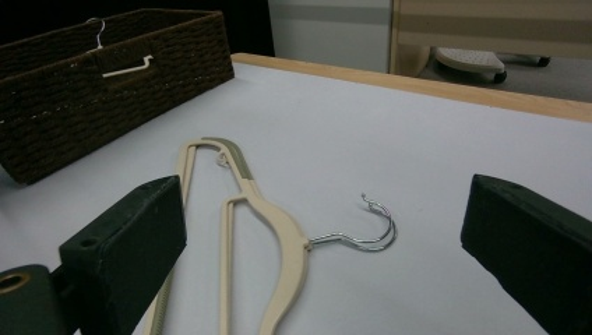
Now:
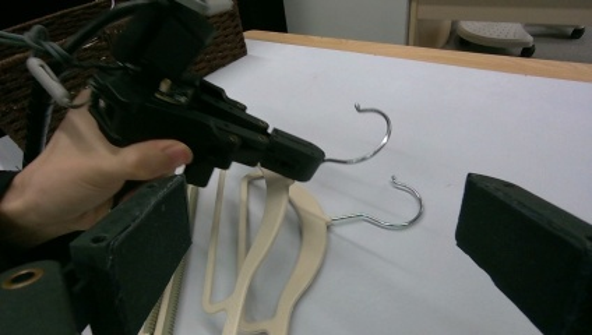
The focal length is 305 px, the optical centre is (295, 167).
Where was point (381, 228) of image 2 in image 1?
[359, 250]
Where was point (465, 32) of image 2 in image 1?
[443, 57]
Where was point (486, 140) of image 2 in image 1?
[455, 167]
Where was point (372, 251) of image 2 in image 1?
[349, 273]
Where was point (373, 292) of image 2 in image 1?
[349, 312]
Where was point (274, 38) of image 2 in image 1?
[261, 62]
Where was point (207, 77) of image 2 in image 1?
[195, 99]
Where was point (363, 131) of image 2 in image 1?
[343, 157]
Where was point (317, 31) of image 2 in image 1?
[303, 53]
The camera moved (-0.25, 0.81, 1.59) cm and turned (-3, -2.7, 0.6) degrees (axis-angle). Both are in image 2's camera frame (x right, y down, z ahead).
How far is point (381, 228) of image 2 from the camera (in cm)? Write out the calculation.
In image 1: (359, 250)
Lens distortion: small
With the camera's turn undone = (359, 250) rotated by (3, 2.7, -0.6) degrees = (374, 233)
Disparity in x = 374 − 381 = -7 px, too small to triangulate
Estimated depth ≈ 23.8 cm
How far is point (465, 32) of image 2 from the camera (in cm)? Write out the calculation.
In image 1: (443, 57)
Lens distortion: small
With the camera's turn undone = (443, 57) rotated by (3, 2.7, -0.6) degrees = (463, 34)
Disparity in x = 463 − 465 = -2 px, too small to triangulate
Estimated depth ≈ 166.9 cm
